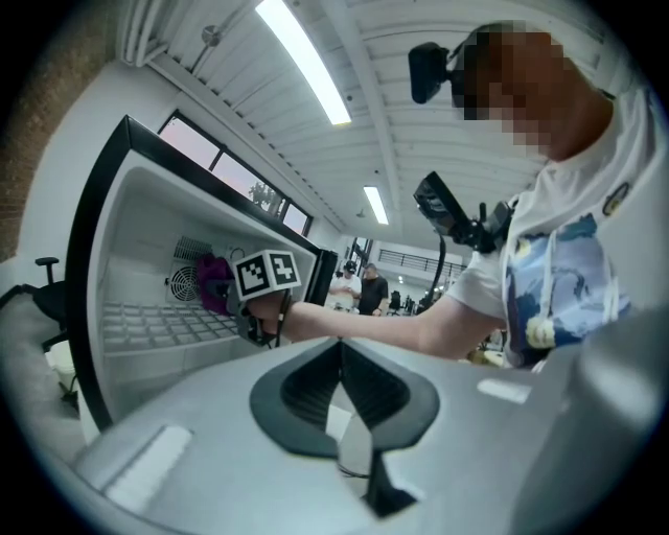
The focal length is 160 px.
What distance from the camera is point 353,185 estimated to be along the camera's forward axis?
99.71 inches

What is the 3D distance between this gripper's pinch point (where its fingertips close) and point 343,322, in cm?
13.0

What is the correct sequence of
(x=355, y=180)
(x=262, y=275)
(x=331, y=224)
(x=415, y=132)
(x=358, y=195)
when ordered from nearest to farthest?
(x=262, y=275) < (x=415, y=132) < (x=355, y=180) < (x=358, y=195) < (x=331, y=224)

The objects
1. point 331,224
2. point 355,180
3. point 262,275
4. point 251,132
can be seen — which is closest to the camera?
point 262,275

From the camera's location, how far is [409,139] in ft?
4.398

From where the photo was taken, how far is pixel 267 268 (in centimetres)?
22.1

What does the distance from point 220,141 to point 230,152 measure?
0.742 ft

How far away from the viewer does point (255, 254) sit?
22.6 centimetres

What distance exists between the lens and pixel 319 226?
3.695m

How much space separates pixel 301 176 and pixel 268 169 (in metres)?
0.621

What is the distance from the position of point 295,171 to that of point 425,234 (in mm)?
3120

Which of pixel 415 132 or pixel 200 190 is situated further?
pixel 415 132

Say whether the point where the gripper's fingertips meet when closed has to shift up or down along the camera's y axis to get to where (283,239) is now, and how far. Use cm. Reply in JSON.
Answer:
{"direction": "up", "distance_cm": 8.9}

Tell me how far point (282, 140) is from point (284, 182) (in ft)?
2.666

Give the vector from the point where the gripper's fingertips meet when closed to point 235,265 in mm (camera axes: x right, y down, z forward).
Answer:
(-165, -46, 117)

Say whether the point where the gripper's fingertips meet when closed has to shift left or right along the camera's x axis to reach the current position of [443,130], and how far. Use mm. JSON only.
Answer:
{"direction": "right", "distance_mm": 1035}

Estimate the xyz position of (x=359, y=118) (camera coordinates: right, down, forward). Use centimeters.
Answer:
(25.0, -147.0, 128.7)

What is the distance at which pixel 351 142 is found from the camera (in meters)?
1.648

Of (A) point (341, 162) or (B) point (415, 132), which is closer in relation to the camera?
(B) point (415, 132)

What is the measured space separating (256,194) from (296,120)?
1435mm

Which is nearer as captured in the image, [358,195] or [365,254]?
[358,195]

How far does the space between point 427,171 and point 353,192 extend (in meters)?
1.360

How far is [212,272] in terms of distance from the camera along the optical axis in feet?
0.879

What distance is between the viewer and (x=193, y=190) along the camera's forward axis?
111 mm

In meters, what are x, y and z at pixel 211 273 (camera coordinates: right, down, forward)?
(-0.243, 0.023, 0.267)

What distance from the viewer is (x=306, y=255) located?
1.126 ft

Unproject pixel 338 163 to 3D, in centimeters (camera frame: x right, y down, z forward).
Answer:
(5.1, -143.7, 210.2)
